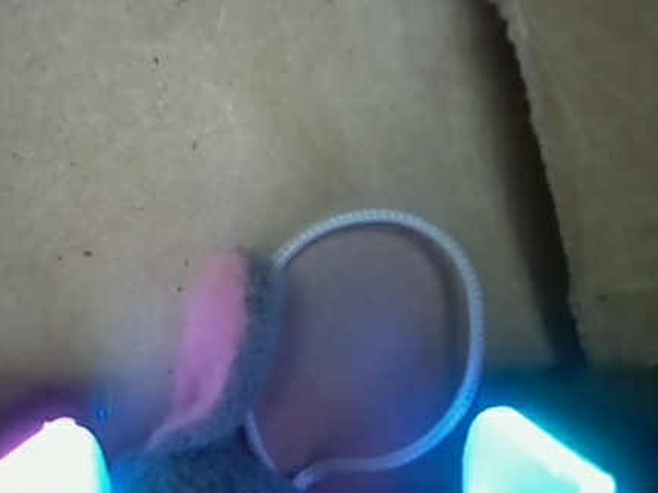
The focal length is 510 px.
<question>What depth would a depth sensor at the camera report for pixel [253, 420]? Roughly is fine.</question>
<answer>7 cm.</answer>
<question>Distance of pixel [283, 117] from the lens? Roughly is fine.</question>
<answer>7 cm.</answer>
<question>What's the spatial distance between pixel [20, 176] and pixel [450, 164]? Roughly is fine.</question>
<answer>6 cm.</answer>
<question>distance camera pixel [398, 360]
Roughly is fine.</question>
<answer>8 cm.</answer>
